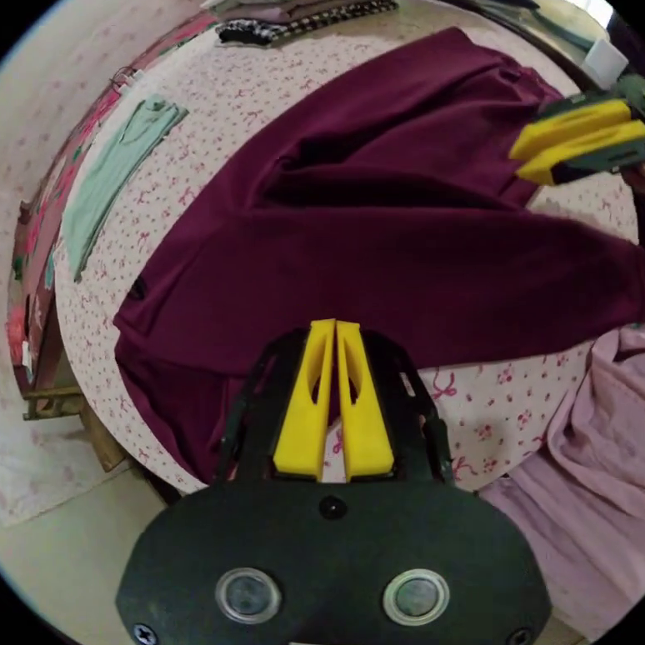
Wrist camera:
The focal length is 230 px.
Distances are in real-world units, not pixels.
The distance of the point at (332, 115) from the point at (344, 267) is about 16.7 cm.
From where the picture was taken, the point at (522, 440) is about 14.7 cm away.
The estimated depth of the point at (338, 253) from the camera is 16.6 cm.
The distance from the point at (338, 253) to the point at (164, 399) is 22.5 cm.
The range offset of the point at (164, 399) beyond the point at (477, 270) is 5.7 cm.
Ranking the point at (214, 311) and the point at (344, 267) by depth, the farther comes out as the point at (214, 311).
The scene depth at the point at (332, 115) is 18.0 cm.
